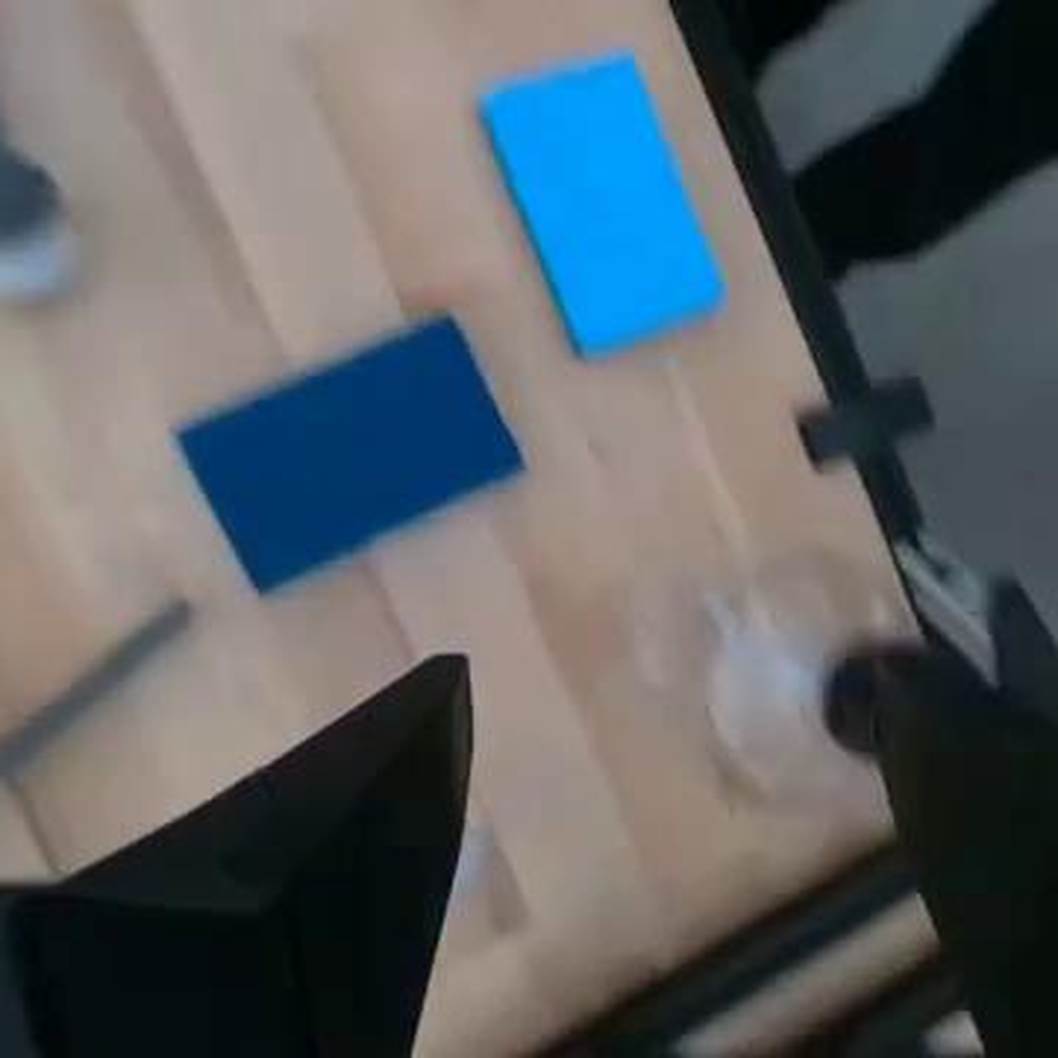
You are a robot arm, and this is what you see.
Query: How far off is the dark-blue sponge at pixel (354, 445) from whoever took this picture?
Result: 33.4 centimetres
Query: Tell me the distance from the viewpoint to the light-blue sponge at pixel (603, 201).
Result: 36.1 centimetres
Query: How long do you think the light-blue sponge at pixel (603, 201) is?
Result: 10.9 centimetres
